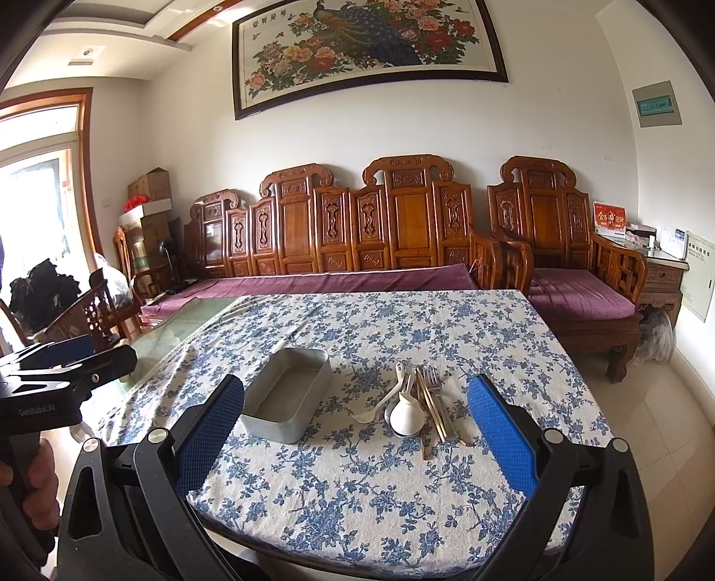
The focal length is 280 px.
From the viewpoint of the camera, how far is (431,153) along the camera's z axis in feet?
4.512

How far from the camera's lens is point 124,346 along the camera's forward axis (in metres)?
0.126

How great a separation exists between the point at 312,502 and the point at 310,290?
44.29 inches

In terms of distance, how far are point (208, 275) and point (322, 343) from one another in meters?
1.621

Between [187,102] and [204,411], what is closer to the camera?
[204,411]

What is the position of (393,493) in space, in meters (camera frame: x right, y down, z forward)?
(0.049, 0.255, 0.300)

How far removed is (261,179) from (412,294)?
54.50 inches

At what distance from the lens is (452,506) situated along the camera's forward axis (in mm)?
265

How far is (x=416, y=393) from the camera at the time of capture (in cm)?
47.7

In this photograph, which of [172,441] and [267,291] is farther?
[267,291]

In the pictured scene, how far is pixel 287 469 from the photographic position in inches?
13.77

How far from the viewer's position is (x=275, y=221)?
5.490ft

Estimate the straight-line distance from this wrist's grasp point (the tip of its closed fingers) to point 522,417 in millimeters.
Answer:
77

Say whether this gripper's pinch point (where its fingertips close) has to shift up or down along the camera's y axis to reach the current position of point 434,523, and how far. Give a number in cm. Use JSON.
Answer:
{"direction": "down", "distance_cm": 23.6}

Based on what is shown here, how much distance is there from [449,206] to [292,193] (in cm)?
94.6

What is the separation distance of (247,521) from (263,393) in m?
0.270

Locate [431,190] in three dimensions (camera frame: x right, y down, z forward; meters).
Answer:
(0.419, -0.616, 1.401)

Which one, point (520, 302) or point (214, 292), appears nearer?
point (520, 302)

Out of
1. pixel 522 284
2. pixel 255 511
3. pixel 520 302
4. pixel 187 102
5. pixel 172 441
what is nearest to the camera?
pixel 172 441

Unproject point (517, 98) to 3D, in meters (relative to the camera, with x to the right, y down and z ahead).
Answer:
(0.958, -1.207, 1.085)

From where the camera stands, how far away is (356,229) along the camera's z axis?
5.103 ft

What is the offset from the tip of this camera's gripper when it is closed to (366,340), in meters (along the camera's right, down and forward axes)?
(0.025, 0.058, 0.542)

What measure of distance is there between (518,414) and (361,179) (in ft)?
5.395

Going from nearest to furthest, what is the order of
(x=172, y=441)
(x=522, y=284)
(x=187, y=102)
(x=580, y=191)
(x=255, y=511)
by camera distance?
1. (x=172, y=441)
2. (x=255, y=511)
3. (x=522, y=284)
4. (x=580, y=191)
5. (x=187, y=102)

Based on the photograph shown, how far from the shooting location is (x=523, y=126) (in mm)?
1151

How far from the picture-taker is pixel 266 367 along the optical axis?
524 millimetres

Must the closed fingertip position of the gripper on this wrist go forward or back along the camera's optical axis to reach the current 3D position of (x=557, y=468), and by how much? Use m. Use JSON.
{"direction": "back", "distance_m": 0.079}
